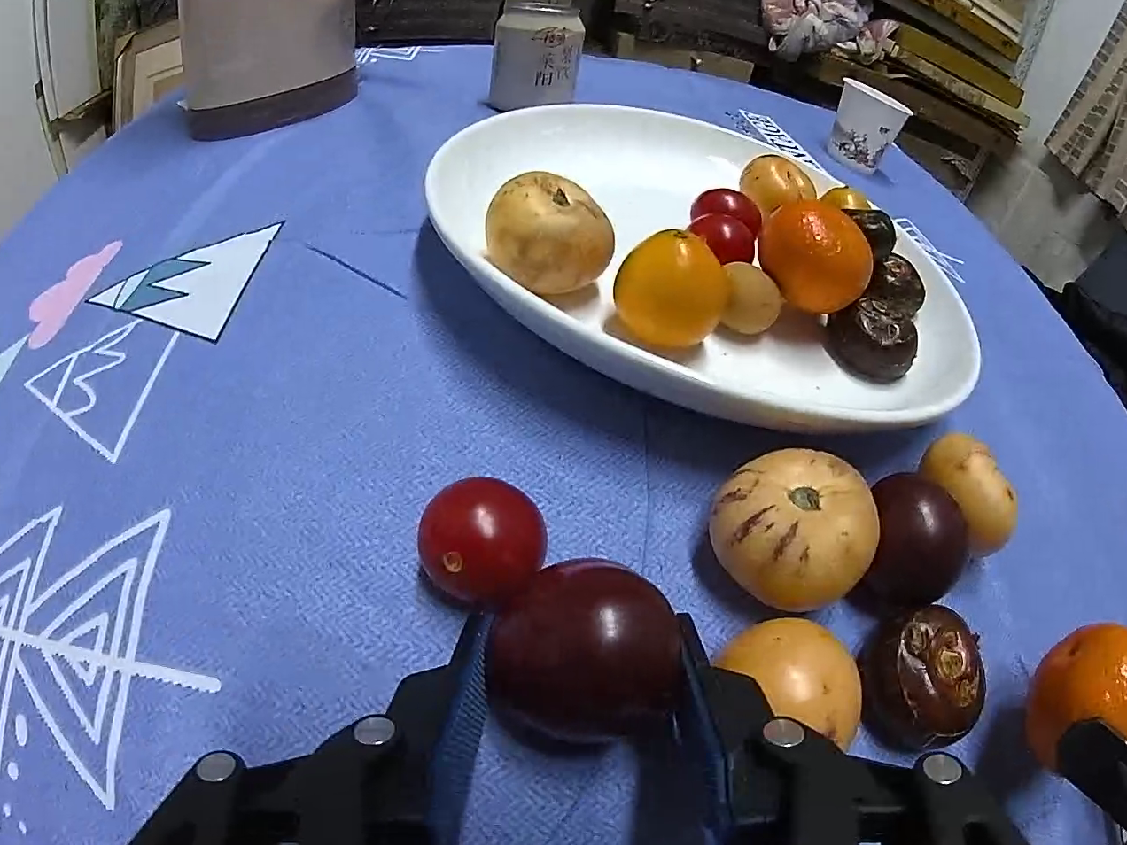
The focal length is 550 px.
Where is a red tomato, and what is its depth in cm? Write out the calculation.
Pixel: (482, 538)
Edges: (436, 584), (525, 495)
Span in pixels = sqrt((525 - 436)^2 + (584 - 495)^2) = 126 px
Physical span: about 2.8 cm
Depth = focal length * physical span / span in pixels = 550 * 2.8 / 126 = 12.2 cm
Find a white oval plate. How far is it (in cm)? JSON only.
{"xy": [645, 166], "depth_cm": 27.4}
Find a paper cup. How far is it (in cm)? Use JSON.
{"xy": [871, 118], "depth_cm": 35.7}
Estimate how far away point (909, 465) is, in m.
0.185
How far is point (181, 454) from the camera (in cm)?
14.0
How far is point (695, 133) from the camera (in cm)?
28.0
